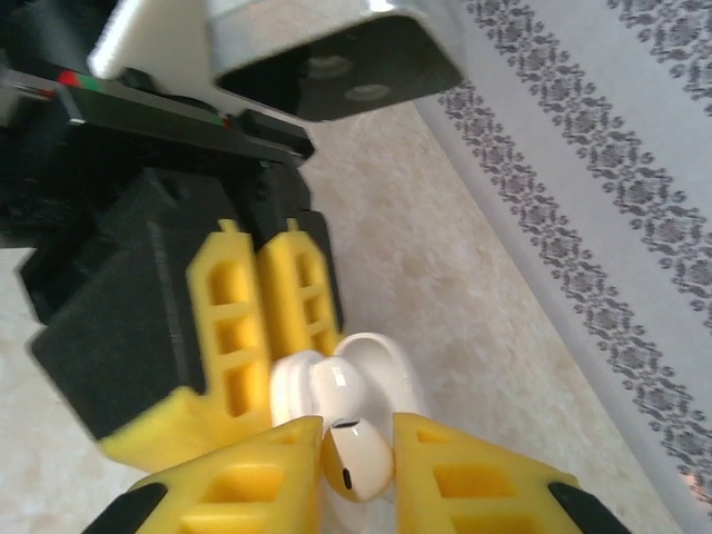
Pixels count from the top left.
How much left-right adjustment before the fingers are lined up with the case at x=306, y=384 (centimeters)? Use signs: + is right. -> -1.2
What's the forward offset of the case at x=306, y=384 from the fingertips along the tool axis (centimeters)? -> 0.8
